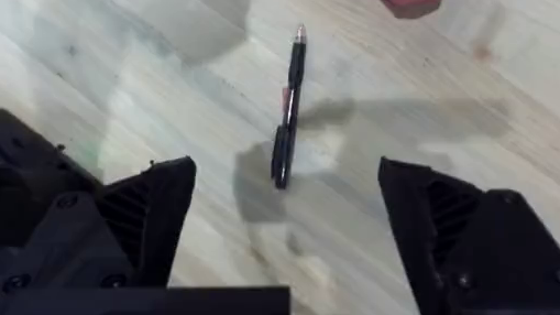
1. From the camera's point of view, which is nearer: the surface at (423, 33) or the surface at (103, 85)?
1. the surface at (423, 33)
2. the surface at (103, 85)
1
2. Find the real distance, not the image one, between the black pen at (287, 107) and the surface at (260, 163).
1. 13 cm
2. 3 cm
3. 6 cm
3
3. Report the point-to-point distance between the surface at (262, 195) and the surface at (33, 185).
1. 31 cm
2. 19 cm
2
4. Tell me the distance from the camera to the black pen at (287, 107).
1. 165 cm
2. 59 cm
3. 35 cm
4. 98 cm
3
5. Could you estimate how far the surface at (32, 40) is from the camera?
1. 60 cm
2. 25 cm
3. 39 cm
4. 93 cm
3
